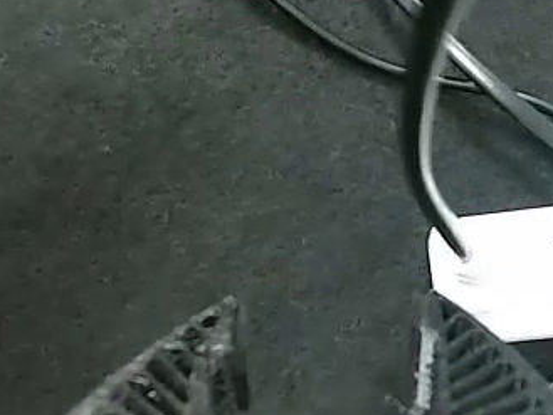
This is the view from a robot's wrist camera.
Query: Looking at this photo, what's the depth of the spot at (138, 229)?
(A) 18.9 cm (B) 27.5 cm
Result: A
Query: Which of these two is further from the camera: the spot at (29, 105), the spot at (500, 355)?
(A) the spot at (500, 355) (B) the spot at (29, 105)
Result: B
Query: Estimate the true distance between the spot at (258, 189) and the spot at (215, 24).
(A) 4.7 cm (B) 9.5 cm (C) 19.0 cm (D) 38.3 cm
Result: A
